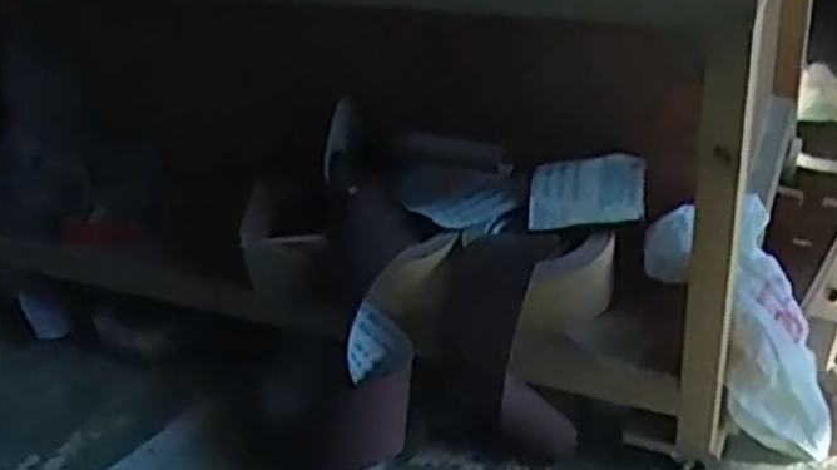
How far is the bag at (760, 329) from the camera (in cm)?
116.8
